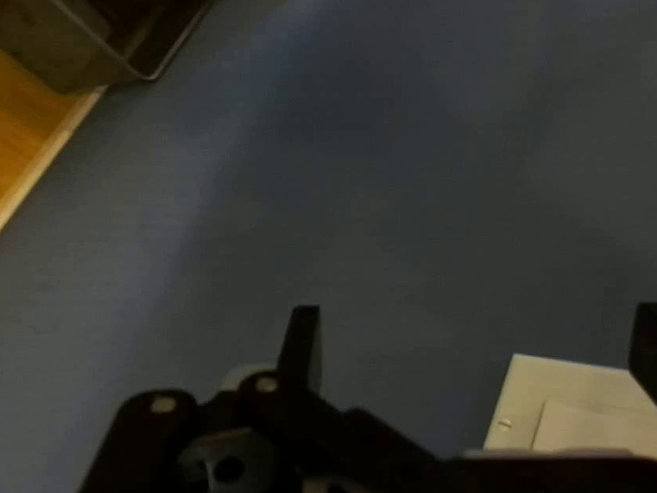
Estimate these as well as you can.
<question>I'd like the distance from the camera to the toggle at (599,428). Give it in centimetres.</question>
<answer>about 21.7 cm</answer>
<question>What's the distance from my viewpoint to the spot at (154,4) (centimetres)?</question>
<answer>about 117.6 cm</answer>
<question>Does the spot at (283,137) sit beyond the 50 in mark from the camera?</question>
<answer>no</answer>
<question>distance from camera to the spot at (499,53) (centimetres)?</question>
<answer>about 41.2 cm</answer>
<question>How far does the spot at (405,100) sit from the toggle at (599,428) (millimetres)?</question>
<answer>about 304 mm</answer>
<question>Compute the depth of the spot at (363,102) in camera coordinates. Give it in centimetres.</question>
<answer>about 49.3 cm</answer>
